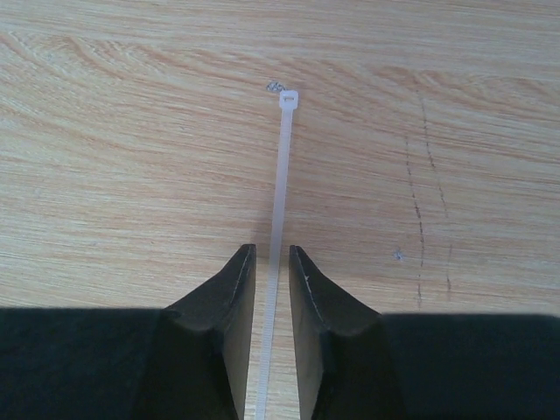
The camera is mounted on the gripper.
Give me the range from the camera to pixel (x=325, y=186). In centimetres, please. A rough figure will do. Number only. 15
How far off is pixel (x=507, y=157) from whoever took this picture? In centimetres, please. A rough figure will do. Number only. 14
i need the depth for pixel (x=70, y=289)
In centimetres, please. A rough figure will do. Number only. 16
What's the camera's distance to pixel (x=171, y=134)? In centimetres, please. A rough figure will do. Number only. 15
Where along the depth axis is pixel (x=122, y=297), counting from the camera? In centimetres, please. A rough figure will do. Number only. 16
